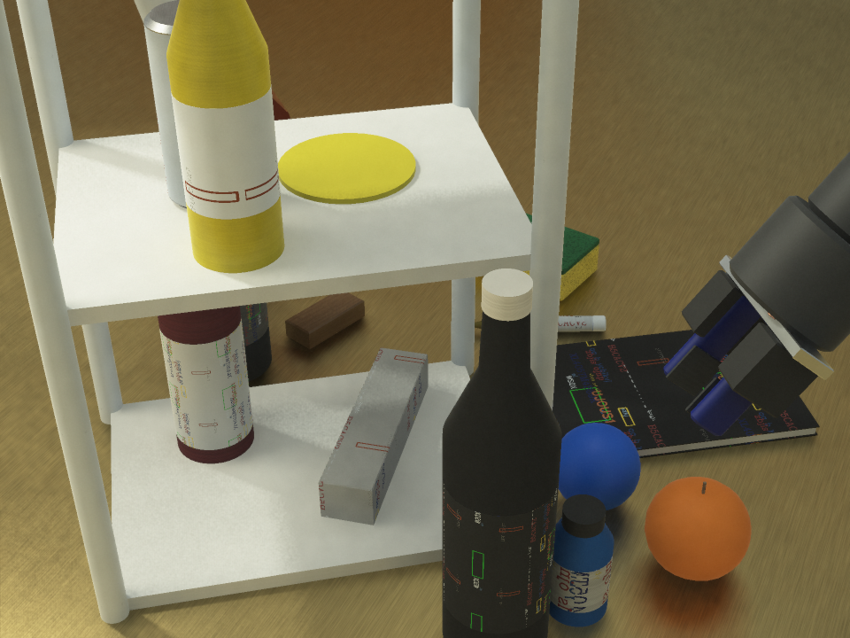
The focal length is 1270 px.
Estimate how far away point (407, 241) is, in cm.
83.8
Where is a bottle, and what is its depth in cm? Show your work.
Location: (500, 480)
Edge pixels: (443, 452), (560, 454)
Apparent size = sqrt((560 - 443)^2 + (454 - 452)^2) = 117 px
True size: about 7.3 cm
Distance from the camera = focal length * true size / apparent size = 1270 * 7.3 / 117 = 79.2 cm
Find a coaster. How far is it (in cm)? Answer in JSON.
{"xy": [346, 168], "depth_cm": 91.2}
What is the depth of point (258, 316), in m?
1.128
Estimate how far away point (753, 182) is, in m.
1.447
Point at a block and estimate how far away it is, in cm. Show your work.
Location: (324, 319)
Edge pixels: (292, 338), (358, 298)
Apparent size = sqrt((358 - 292)^2 + (338 - 298)^2) = 77 px
True size: about 7.6 cm
Distance from the camera = focal length * true size / apparent size = 1270 * 7.6 / 77 = 125.4 cm
